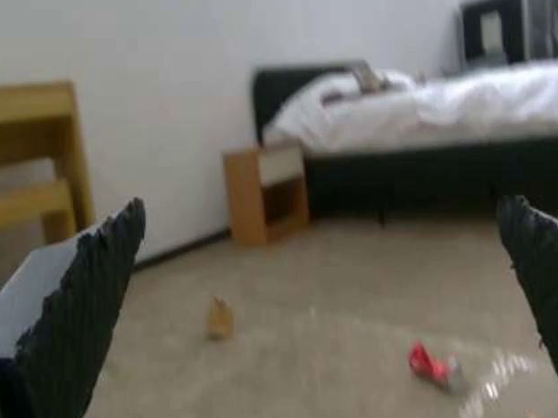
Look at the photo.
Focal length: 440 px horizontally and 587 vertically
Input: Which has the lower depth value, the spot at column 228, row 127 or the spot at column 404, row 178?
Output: spot at column 404, row 178
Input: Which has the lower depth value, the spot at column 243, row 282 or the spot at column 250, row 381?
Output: spot at column 250, row 381
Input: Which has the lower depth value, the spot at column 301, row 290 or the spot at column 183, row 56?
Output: spot at column 301, row 290
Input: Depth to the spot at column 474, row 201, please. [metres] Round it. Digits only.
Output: 2.5
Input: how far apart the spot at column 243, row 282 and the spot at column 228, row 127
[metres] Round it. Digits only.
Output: 1.2
